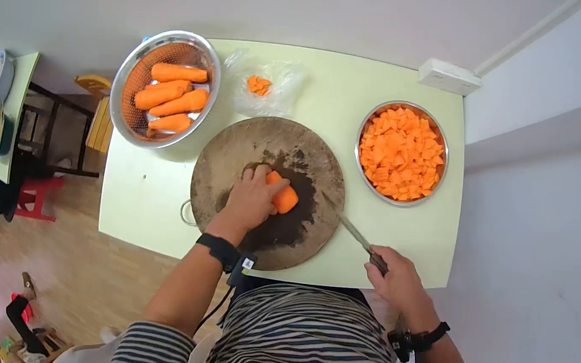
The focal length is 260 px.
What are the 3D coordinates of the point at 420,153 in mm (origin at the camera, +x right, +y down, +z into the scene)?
(310, -62, 566)

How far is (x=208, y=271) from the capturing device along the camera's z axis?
14.14 inches

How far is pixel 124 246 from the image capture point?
3.855ft

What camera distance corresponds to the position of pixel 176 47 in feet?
1.796

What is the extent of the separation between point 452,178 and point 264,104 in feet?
1.647

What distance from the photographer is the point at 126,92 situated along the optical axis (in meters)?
0.529

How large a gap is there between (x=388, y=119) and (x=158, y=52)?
59.8 cm

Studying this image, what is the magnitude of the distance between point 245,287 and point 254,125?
0.390 meters

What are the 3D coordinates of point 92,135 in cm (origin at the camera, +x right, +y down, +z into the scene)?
(-96.9, -19.8, 99.2)

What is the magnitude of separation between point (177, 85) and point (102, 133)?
80.2 centimetres

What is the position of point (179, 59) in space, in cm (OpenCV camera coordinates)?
(-28.9, -30.7, 57.6)

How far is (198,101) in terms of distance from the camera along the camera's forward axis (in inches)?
21.81

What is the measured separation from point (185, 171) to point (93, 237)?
119.9 cm

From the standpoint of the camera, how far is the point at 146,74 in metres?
0.565

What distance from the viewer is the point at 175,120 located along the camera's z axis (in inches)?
21.64

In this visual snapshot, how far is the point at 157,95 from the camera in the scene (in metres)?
0.540

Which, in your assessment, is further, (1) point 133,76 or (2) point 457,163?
(2) point 457,163

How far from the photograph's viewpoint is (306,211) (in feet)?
1.801

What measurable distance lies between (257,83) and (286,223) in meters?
0.330
